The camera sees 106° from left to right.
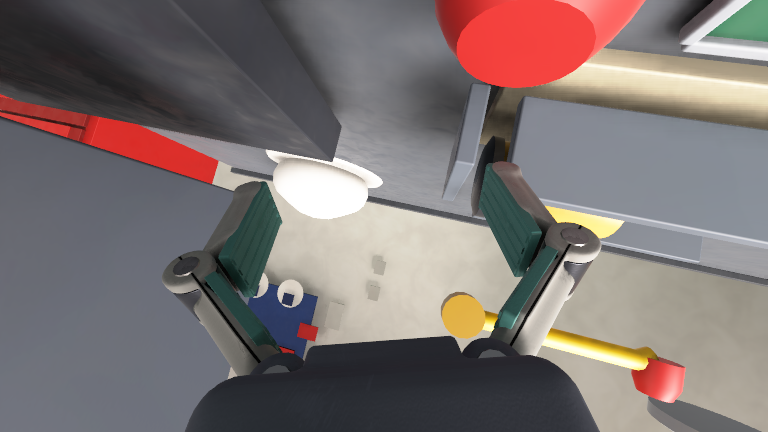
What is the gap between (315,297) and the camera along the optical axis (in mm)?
3378

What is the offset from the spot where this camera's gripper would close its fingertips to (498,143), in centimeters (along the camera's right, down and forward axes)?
(9.7, -4.9, 10.4)

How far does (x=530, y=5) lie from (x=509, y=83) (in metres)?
0.046

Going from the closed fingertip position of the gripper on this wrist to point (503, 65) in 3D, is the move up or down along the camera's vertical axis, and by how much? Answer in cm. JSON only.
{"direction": "up", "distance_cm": 5.7}

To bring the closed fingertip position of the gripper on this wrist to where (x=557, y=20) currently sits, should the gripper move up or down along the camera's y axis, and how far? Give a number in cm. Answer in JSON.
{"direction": "up", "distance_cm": 5.8}

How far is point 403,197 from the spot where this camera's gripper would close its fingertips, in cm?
80.3

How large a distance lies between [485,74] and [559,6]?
4.4 centimetres

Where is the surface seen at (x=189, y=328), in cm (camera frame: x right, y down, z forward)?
(-16.3, 9.4, 24.4)

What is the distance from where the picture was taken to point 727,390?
289.2 cm

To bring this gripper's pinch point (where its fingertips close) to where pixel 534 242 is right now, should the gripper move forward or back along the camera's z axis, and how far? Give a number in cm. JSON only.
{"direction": "back", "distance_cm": 3.9}

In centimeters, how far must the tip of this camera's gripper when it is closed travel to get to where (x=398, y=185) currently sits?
63.7

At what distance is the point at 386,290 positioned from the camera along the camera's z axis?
11.308 feet

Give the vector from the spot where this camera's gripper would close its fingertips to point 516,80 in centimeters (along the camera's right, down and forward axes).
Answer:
(6.6, -5.4, 0.4)

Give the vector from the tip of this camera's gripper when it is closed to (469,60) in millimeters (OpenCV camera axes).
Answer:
(42, -60, -3)

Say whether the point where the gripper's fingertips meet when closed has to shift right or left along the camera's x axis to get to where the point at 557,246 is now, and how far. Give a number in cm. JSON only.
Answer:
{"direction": "right", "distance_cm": 5.6}

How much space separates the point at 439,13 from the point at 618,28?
69 millimetres

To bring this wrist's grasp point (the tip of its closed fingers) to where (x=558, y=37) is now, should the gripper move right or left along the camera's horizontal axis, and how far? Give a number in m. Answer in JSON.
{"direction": "right", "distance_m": 0.068}

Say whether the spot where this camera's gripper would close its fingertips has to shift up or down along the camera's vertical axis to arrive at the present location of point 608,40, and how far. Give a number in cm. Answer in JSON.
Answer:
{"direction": "up", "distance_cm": 5.8}

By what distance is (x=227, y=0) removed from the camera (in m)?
0.163

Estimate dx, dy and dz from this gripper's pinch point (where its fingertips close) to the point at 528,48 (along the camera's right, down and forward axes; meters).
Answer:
(0.061, -0.057, -0.018)
